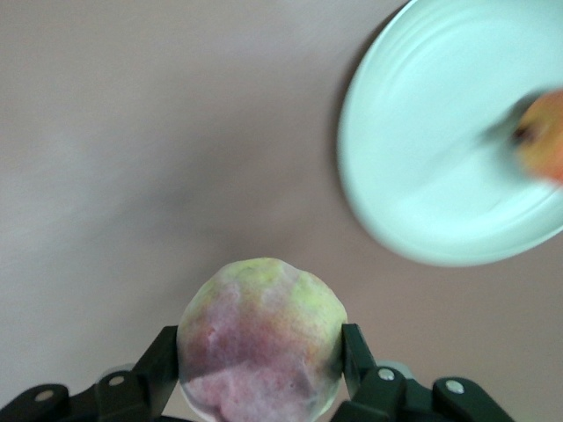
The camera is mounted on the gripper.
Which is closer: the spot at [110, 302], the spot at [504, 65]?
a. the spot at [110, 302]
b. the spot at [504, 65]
b
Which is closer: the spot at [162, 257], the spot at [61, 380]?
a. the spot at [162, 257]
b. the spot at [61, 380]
a
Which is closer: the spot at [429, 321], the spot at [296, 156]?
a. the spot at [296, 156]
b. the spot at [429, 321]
a
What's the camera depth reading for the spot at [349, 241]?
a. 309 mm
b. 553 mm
a
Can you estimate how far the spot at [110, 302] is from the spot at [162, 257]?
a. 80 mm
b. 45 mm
a
